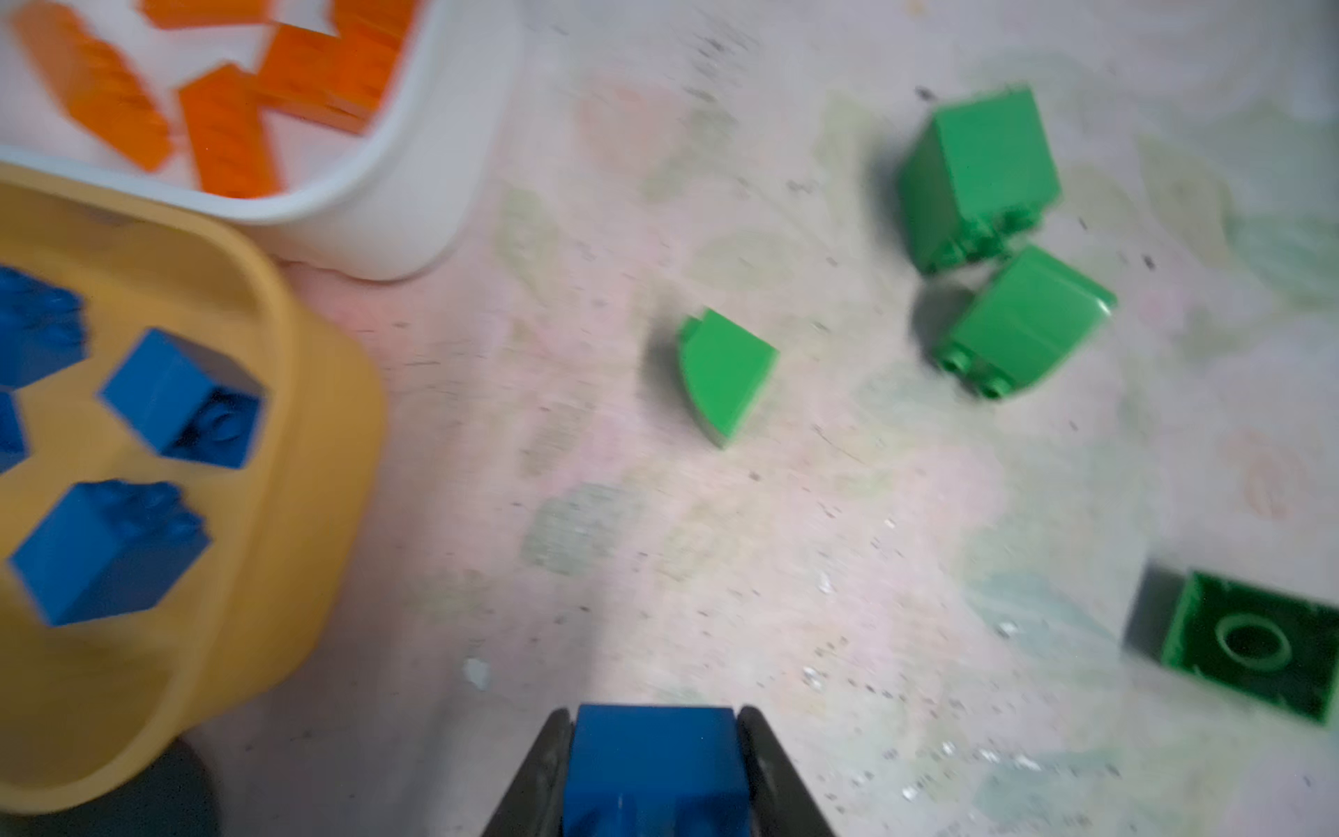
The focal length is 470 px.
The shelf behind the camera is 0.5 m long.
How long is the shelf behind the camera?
The shelf behind the camera is 0.5 m long.
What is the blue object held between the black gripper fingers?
A toy building brick
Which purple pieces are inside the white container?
The pieces in the white container are orange, not purple.
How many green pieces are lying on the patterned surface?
Four green pieces
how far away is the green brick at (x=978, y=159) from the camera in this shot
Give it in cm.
15.2 centimetres.
